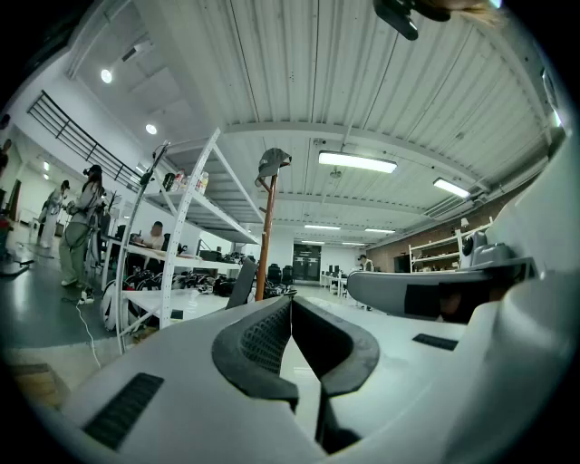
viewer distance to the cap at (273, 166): 0.6 m.
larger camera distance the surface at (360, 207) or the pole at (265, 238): The surface at (360, 207).
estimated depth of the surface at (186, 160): 1.0 m.
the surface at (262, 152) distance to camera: 2.2 m.
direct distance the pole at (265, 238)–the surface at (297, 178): 2.6 m.
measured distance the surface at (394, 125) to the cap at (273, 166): 2.0 m.
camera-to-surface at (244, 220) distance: 2.6 m.
